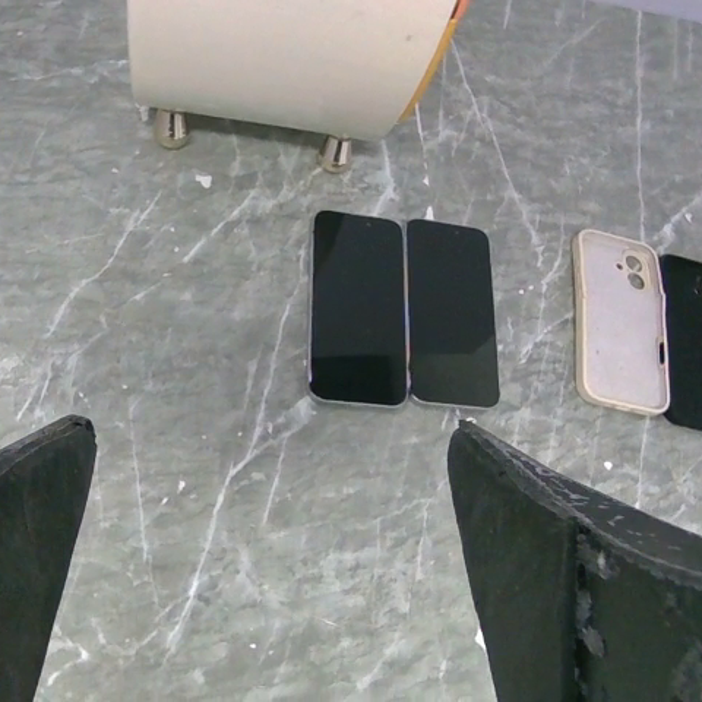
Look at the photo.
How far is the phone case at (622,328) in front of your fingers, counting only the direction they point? Roughly 25.5 cm ahead of the tips.
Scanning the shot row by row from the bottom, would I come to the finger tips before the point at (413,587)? No.
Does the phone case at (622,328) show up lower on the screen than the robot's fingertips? No.
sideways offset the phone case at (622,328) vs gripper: Looks like 26.5 cm to the right.
